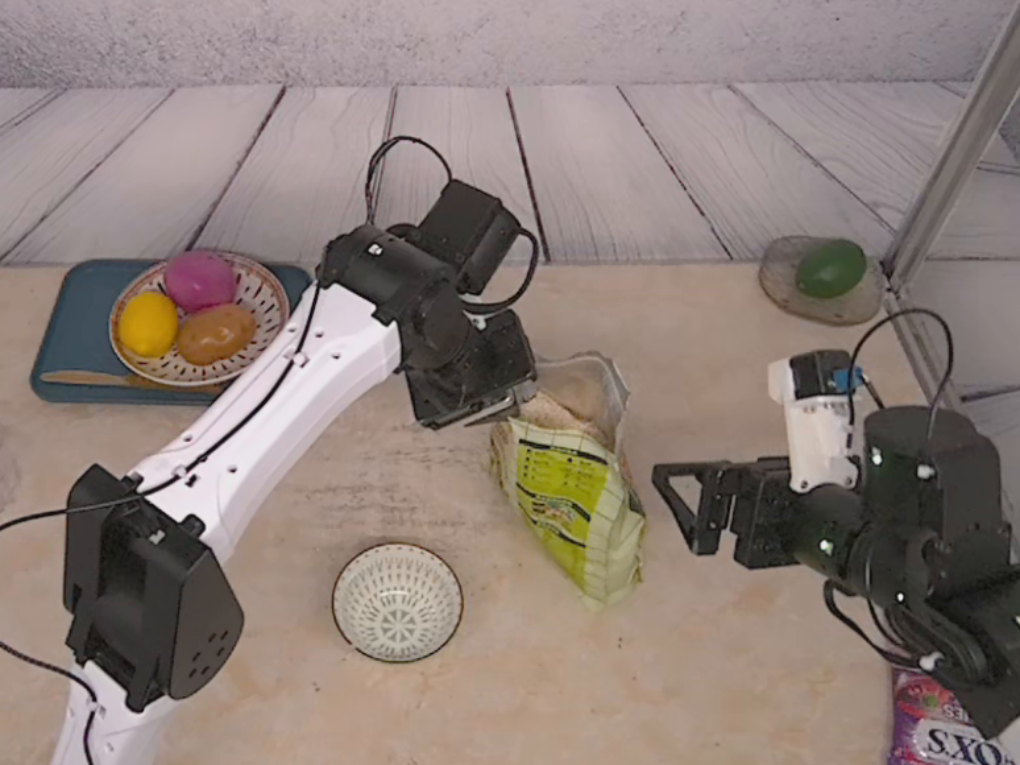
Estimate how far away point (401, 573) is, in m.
0.937
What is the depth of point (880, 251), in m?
1.248
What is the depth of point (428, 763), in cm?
85.7
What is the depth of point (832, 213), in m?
1.215
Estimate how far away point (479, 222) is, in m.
0.685
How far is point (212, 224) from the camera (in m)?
1.230
